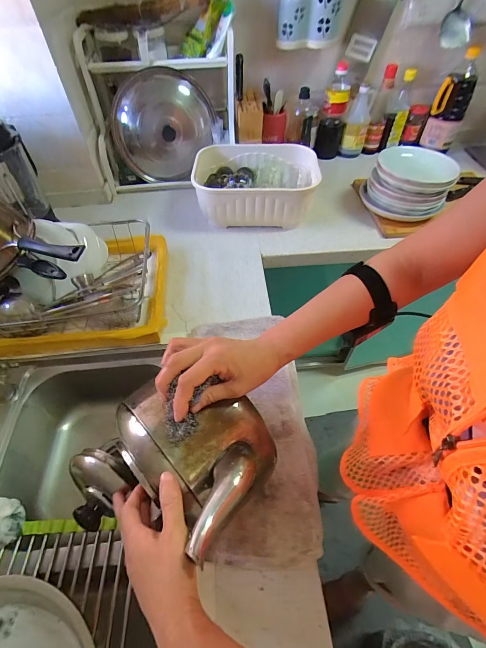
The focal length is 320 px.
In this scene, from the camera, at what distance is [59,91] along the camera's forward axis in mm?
767

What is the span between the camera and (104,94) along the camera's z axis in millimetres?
920

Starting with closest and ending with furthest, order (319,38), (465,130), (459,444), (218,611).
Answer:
(459,444)
(218,611)
(319,38)
(465,130)

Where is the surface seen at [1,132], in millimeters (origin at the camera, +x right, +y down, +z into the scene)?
(-510, -405, 651)

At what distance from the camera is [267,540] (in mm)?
449

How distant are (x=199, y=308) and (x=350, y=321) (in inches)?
16.14

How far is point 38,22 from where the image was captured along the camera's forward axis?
0.643 meters

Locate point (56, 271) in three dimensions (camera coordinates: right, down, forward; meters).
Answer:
(-0.312, -0.088, 0.522)

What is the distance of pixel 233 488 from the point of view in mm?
314

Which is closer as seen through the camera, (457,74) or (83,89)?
(83,89)

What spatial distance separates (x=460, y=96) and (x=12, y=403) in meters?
1.460

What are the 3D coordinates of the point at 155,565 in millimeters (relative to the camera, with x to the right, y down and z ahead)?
(-73, 200, 267)

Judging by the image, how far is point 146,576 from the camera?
26.4 centimetres

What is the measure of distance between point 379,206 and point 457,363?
716 millimetres

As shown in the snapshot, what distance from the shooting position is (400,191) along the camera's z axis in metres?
0.818

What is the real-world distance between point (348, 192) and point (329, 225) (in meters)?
0.189

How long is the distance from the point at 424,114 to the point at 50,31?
113.2 centimetres

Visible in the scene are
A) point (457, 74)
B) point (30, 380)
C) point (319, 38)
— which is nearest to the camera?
point (30, 380)

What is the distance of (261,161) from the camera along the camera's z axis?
3.036 ft

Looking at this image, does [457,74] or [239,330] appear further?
[457,74]

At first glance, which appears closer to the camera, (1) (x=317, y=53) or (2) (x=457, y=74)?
(1) (x=317, y=53)

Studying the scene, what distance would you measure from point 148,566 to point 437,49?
1.428 metres

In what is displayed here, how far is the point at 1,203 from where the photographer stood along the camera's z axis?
584 mm
